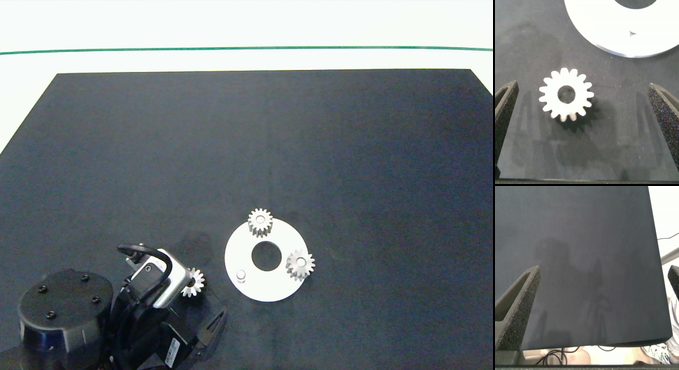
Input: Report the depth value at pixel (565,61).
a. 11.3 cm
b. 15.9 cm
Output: b.
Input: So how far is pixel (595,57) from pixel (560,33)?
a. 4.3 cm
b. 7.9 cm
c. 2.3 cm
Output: a.
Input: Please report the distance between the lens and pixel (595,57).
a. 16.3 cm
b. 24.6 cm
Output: a.
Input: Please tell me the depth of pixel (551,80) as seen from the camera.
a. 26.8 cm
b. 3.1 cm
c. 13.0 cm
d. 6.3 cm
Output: c.
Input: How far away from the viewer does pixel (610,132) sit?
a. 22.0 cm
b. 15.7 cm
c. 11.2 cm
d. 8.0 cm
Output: b.
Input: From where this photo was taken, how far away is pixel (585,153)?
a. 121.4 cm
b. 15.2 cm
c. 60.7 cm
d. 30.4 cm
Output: b.
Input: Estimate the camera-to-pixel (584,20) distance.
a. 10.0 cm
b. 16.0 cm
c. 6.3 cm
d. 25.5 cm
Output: b.
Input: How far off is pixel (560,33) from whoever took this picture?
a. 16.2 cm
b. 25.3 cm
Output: a.
